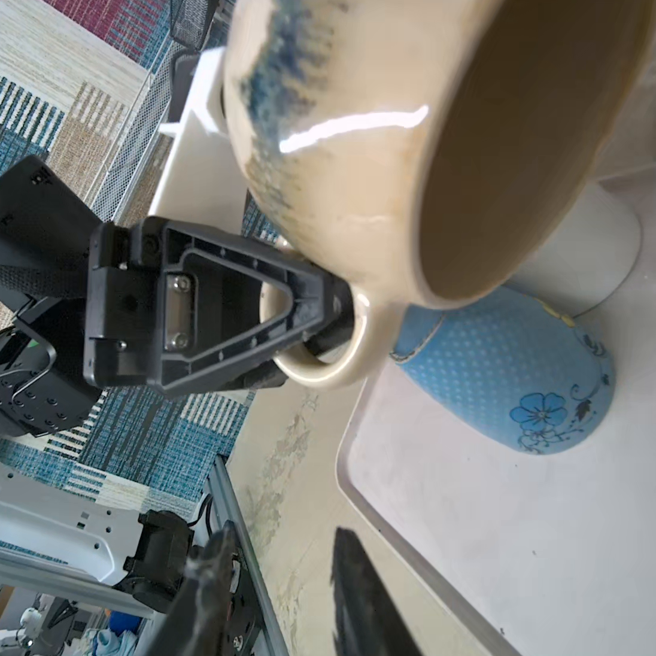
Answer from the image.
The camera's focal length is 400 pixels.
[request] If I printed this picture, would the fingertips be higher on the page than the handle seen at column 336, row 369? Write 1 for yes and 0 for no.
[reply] 0
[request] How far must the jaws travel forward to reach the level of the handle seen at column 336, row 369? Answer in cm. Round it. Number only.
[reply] 5
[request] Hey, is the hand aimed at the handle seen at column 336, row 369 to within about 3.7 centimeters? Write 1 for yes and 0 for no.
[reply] 1
